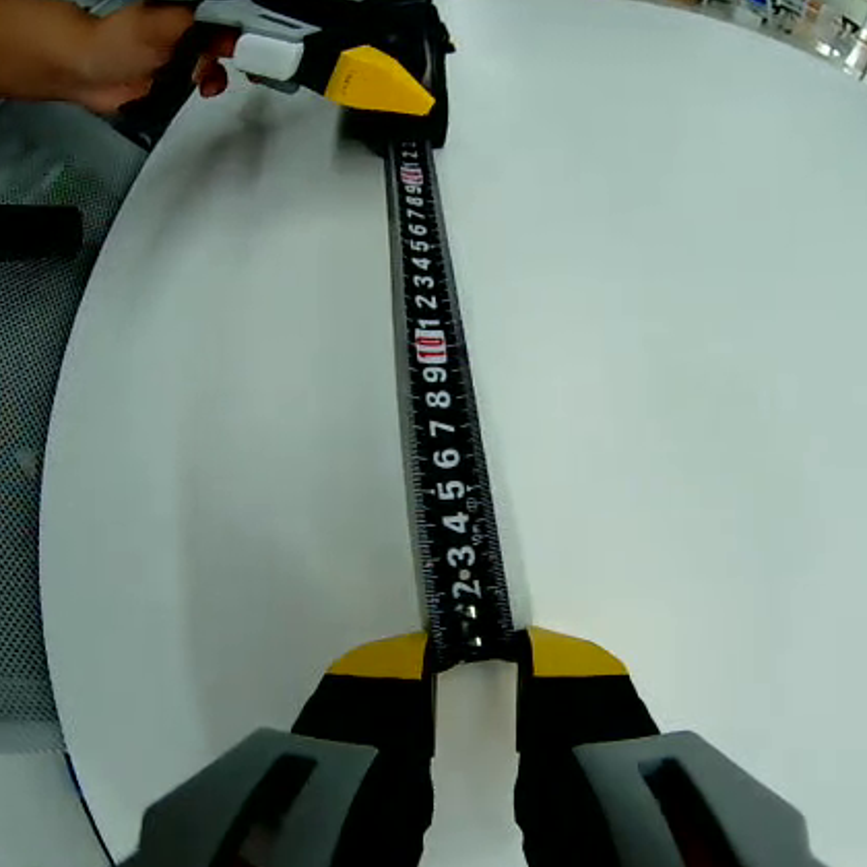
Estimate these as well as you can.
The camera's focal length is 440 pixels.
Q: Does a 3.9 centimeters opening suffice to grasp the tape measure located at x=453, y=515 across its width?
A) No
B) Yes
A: B
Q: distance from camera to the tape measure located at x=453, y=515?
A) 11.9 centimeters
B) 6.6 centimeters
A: A
